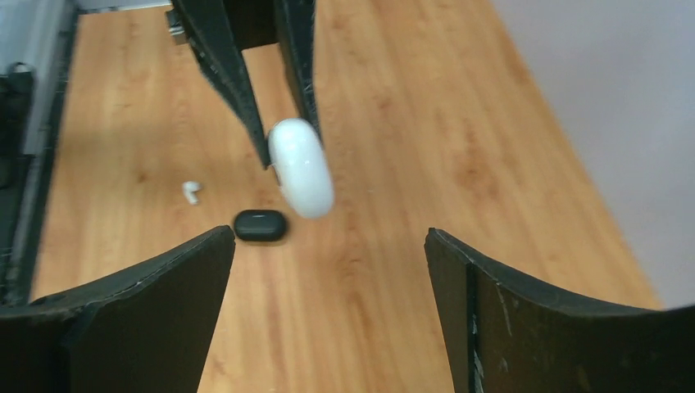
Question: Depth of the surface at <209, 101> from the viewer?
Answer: 0.52m

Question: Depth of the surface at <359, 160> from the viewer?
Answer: 0.48m

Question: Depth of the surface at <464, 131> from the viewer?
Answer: 0.50m

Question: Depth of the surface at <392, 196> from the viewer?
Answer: 0.46m

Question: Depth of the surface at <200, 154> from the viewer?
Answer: 0.48m

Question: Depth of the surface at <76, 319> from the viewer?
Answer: 0.06m

